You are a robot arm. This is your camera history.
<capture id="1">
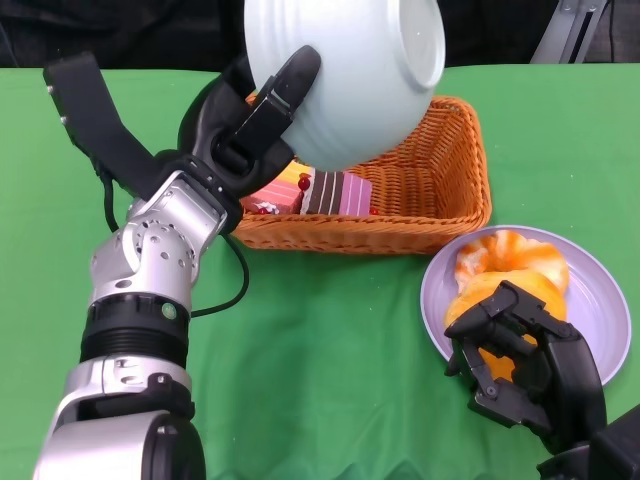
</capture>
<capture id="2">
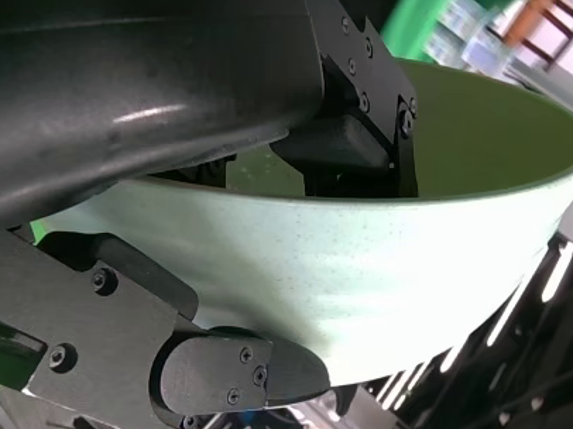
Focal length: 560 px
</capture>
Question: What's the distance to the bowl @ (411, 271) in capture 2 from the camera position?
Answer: About 11.9 cm.

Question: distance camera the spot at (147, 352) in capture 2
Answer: About 9.6 cm.

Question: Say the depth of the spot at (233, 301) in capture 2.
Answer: About 12.8 cm.

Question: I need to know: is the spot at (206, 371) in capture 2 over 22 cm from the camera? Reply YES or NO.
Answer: NO.

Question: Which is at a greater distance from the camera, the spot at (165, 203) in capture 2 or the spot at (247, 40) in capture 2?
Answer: The spot at (165, 203) in capture 2.

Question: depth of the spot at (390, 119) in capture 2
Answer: About 13.0 cm.

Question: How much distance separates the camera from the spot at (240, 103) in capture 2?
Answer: About 8.1 cm.

